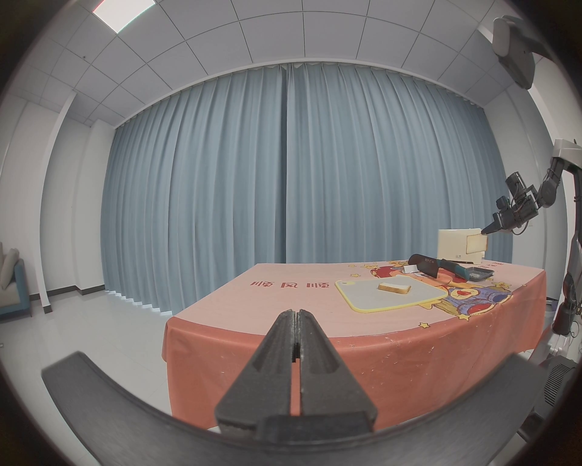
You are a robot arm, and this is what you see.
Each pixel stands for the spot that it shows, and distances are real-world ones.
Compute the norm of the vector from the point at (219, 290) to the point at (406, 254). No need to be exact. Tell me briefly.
137 cm
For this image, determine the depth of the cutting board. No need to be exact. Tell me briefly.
About 32 cm.
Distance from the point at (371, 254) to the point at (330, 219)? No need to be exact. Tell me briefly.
44 cm or so.
